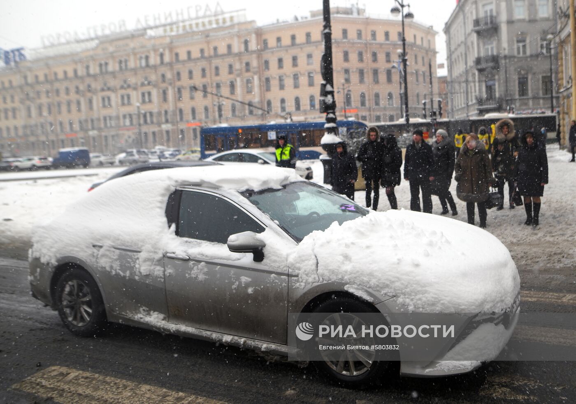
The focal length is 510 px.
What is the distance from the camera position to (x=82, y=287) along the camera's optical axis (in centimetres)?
461

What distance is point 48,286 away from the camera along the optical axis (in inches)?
188

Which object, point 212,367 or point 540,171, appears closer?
point 212,367

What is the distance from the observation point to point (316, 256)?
11.6 feet

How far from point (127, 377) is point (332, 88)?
922 centimetres

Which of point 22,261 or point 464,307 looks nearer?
point 464,307

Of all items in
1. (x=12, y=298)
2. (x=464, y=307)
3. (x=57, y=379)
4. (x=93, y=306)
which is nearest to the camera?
(x=464, y=307)

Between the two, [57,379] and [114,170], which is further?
[114,170]

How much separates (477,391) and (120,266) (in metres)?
2.90

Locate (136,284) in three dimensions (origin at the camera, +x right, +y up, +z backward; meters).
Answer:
(-1.25, -0.68, -4.23)

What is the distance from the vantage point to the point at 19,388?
12.2 ft

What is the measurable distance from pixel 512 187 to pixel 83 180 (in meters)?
20.7

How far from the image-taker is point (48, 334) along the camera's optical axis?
4805 millimetres

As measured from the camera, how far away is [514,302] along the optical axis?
135 inches

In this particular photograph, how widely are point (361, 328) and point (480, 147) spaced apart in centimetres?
599

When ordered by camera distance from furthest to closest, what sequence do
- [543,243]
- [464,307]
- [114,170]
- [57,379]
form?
[114,170], [543,243], [57,379], [464,307]

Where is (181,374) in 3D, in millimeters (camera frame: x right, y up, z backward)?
(-789, -1278, -3818)

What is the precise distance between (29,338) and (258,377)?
2363 millimetres

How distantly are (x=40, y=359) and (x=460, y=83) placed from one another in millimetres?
68820

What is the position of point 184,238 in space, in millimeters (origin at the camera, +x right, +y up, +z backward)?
(-835, -297, -4152)

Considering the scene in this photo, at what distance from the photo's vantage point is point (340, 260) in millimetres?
3465

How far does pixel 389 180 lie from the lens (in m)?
9.59

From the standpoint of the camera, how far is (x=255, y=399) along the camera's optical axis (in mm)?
3363
